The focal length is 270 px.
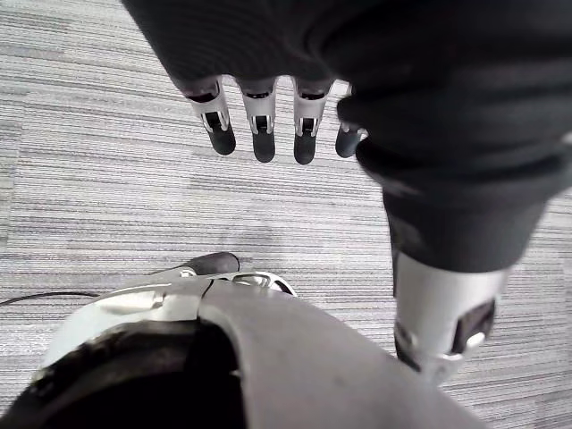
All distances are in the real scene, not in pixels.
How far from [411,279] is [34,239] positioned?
2.207ft

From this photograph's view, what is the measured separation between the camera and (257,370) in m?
0.081

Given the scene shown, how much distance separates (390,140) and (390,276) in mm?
636

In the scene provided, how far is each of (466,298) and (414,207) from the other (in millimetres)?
30

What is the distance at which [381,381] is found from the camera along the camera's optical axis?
0.080 m

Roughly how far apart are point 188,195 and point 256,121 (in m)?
0.450

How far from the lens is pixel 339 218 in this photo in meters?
0.631

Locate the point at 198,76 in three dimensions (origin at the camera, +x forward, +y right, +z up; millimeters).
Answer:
(98, -35, 53)

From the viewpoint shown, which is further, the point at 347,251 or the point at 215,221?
the point at 347,251

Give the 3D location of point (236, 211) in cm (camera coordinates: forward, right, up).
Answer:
(58.3, -12.4, 2.6)

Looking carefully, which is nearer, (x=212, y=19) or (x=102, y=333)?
(x=212, y=19)

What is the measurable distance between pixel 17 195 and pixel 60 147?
0.117 m

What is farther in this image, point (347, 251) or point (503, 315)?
point (503, 315)

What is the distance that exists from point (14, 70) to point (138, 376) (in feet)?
2.455

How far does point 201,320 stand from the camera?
0.121 m

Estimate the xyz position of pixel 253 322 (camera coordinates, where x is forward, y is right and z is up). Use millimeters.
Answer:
(106, -16, -39)

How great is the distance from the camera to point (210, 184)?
578 millimetres

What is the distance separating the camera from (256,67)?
8.6 cm

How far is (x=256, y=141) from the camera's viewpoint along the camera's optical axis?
186mm

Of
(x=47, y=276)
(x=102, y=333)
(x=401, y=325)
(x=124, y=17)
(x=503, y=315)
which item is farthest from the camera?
(x=503, y=315)

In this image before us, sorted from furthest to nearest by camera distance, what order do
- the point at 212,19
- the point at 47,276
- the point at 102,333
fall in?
the point at 47,276
the point at 102,333
the point at 212,19

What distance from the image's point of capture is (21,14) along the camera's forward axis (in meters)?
0.533

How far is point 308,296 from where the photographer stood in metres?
0.598
